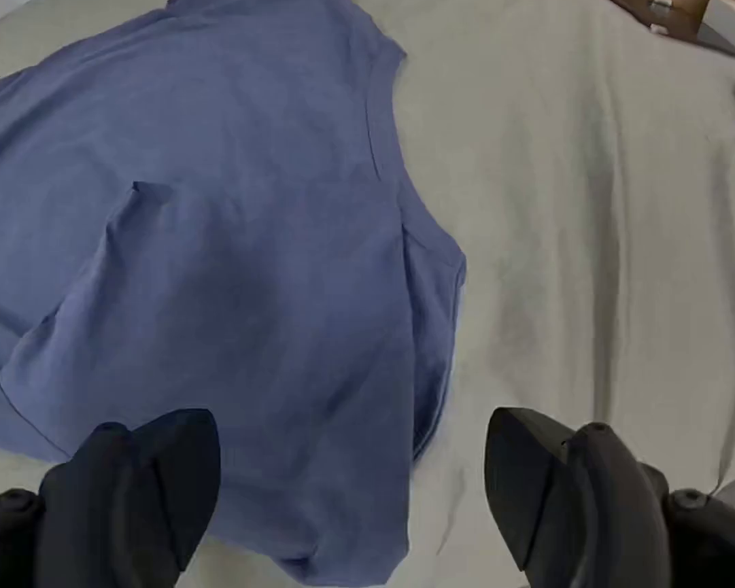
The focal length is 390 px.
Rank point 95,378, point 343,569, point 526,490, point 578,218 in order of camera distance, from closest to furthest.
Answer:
point 526,490
point 343,569
point 95,378
point 578,218

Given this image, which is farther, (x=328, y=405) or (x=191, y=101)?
(x=191, y=101)

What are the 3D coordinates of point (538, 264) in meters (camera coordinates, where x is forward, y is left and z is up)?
(0.189, -0.089, 0.014)

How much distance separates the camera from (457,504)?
0.147m

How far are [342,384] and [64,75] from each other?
0.456 m

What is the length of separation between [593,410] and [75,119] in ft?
1.435

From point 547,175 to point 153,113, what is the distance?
291mm

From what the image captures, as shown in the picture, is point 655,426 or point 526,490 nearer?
point 526,490

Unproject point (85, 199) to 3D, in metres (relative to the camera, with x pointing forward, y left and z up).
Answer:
(0.216, 0.196, 0.061)

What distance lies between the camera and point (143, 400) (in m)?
0.160

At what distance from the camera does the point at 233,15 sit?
1.046ft

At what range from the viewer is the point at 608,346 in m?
0.169

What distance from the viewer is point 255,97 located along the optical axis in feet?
0.822

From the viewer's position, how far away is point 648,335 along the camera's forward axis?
0.169 m

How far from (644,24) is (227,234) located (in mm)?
563

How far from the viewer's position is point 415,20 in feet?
0.982

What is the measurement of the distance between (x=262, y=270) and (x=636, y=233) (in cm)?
21.7

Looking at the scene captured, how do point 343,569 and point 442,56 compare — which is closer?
point 343,569

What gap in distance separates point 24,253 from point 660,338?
0.399 metres

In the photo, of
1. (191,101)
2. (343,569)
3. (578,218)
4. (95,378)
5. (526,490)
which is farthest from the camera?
(191,101)

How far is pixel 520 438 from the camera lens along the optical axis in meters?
0.096

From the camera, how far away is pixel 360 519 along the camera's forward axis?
14.3cm

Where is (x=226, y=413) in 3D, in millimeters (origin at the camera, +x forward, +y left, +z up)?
(160, 62, -54)
